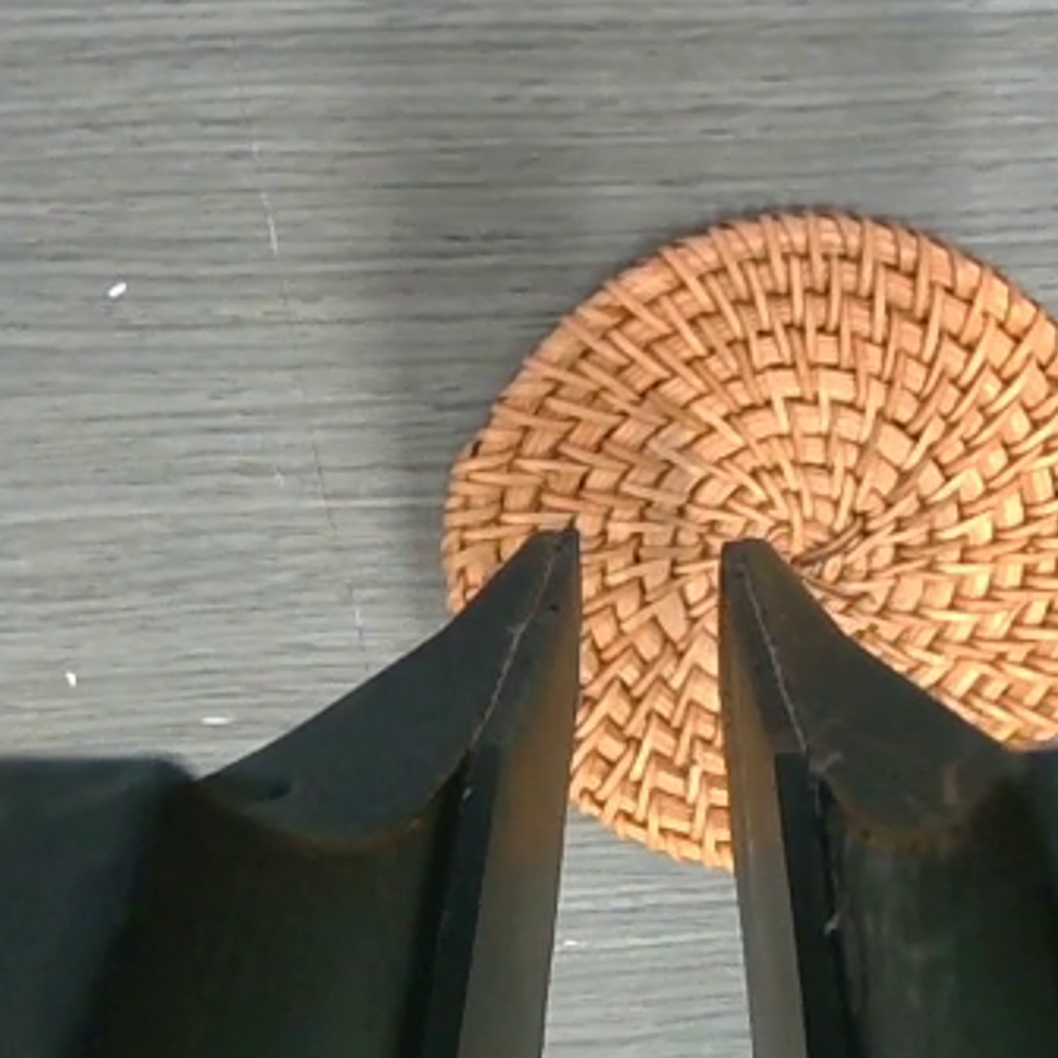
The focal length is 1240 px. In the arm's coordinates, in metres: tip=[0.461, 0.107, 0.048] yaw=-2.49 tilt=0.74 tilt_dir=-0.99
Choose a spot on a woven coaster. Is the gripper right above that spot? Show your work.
Woven coaster: at (829, 385)
Spot straight below the gripper: (636, 516)
Error right in the image ≈ 0.028 m
Error up in the image ≈ 0.018 m
Image right, in the arm's axes = (cos(yaw), sin(yaw)) = (cos(-2.49), sin(-2.49)) = (-0.795, -0.606)
Image up, in the arm's axes = (-sin(yaw), cos(yaw)) = (0.606, -0.795)
Move = error right × image right + error up × image up = 0.028 × (-0.795, -0.606) + 0.018 × (0.606, -0.795) = (-0.011, -0.031) m
Goal = tip + move = (0.461, 0.107) + (-0.011, -0.031) = (0.450, 0.076) m
Distance to move = √((-0.011)² + (-0.031)²) = 0.033 m
Lined up (within 0.02 m)? 0.033 ≥ 0.02, so no
